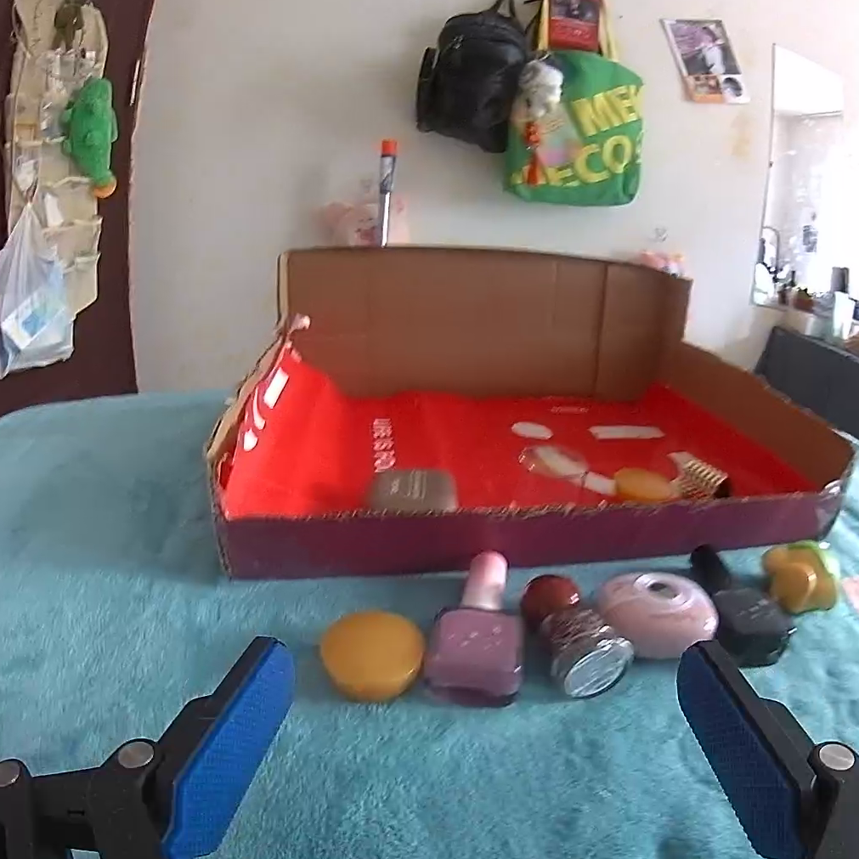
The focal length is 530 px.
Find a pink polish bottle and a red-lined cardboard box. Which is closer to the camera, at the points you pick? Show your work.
Pink polish bottle: pixel (475, 655), depth: about 18.0 cm
Red-lined cardboard box: pixel (423, 359), depth: about 44.7 cm
Depths: 18.0 < 44.7
Answer: pink polish bottle
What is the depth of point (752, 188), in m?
1.158
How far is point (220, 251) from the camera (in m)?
1.105
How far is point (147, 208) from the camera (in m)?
1.002
